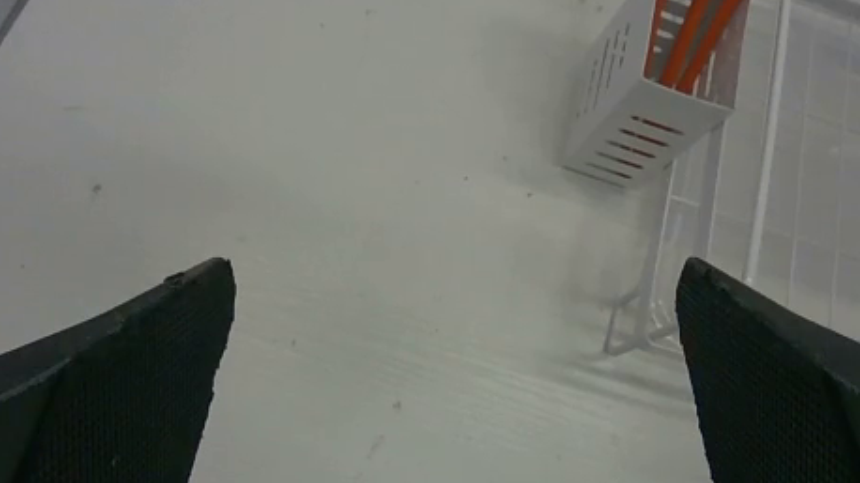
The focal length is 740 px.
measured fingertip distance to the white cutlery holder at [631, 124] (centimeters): 24.4
